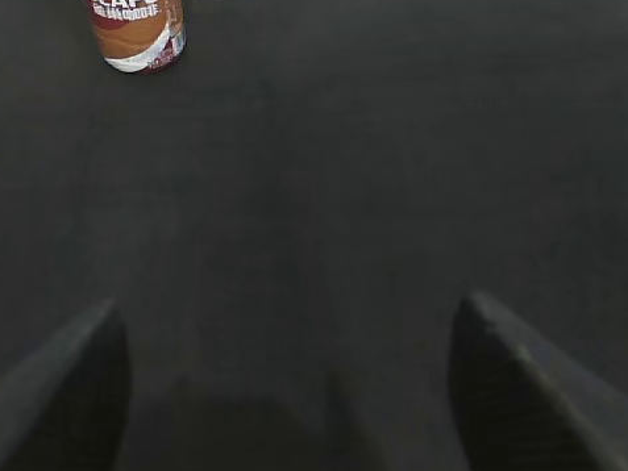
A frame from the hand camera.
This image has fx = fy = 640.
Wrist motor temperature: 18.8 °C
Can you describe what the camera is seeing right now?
The view is mostly a plain, dark surface. A brown container with white lettering stands near the top left, partly cut off by the edge of the photo. Two blurry dark gripper fingers reach in from the bottom corners.
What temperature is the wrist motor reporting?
18.8 °C
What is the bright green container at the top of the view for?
It's brown, not green, and seems to be for coffee.
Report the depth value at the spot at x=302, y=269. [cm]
31.4
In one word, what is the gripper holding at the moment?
Nothing
